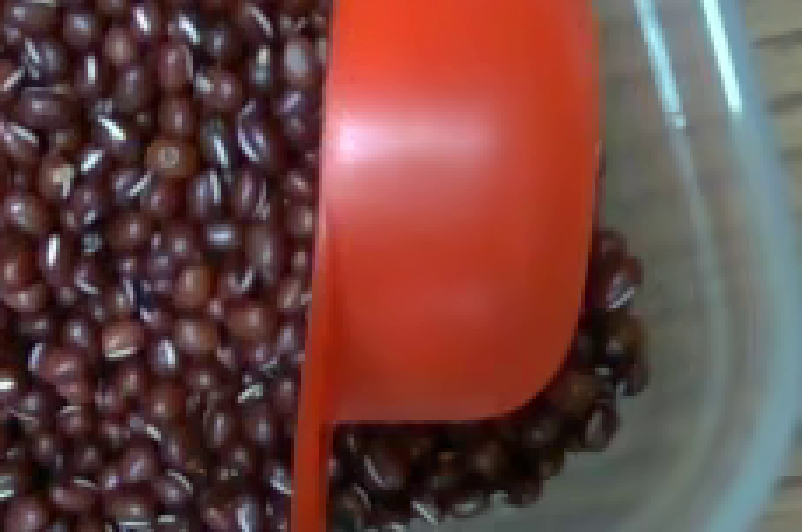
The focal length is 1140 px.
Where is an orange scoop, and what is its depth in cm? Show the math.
Pixel: (467, 82)
Endpoints: (318, 246), (583, 268)
Span in the image = √((583 − 318)² + (268 − 246)²) = 266 px
Actual span ≈ 2.9 cm
Depth = focal length × actual span ÷ span in the image = 1140 × 2.9 ÷ 266 = 12.4 cm
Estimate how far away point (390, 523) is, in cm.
16.9
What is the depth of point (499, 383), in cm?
13.0
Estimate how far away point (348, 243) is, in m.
0.12
